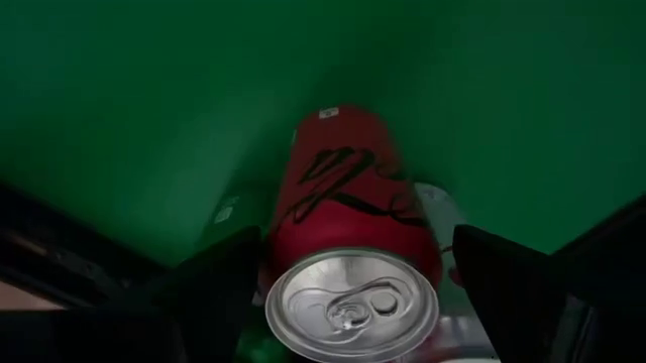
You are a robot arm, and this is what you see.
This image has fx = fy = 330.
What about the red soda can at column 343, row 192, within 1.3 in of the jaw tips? yes
